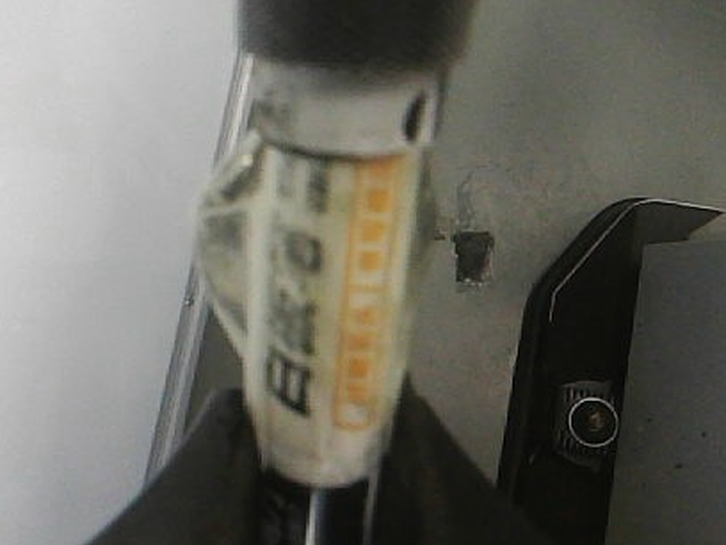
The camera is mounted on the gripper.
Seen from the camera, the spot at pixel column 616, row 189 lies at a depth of 107.1 centimetres.
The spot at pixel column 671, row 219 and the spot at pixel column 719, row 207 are 16.1 centimetres apart.
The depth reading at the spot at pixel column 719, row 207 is 106.3 centimetres.
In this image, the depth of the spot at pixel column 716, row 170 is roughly 107.1 centimetres.
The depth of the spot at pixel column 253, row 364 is 9.8 centimetres.
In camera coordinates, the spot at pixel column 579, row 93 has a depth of 109.3 centimetres.
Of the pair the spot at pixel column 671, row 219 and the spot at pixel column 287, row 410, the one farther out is the spot at pixel column 671, row 219.
